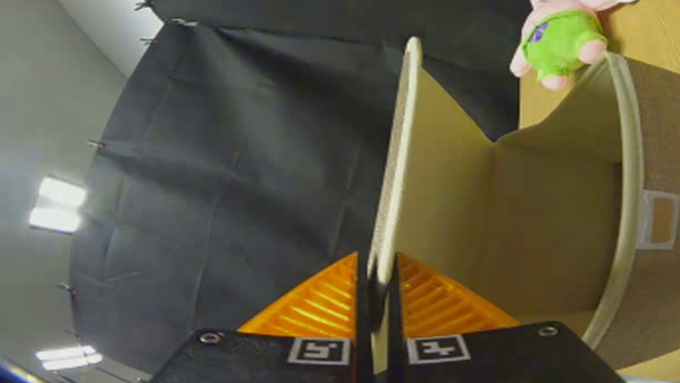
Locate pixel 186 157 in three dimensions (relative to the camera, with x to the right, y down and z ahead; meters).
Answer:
(-0.443, -0.096, 0.983)

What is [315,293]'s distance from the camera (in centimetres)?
11.9

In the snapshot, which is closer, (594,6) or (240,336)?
(240,336)

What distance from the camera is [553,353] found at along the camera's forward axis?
0.224ft

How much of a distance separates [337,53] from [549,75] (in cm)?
75.8

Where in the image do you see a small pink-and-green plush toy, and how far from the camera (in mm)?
(562, 37), 342 mm

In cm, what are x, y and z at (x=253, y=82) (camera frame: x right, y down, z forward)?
(-26.6, -36.1, 102.3)

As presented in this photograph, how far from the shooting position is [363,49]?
3.352 feet

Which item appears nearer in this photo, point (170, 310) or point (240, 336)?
point (240, 336)

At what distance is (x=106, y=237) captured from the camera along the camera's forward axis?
932 mm

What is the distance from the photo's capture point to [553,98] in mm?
479

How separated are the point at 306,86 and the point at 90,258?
91.6 centimetres

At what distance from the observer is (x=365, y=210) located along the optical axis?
971mm

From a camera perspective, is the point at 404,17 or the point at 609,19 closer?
the point at 609,19

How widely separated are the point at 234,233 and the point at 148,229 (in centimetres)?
26.3

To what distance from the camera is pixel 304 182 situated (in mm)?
982

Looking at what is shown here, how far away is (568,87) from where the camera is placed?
426 millimetres

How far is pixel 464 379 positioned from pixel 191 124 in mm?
1073
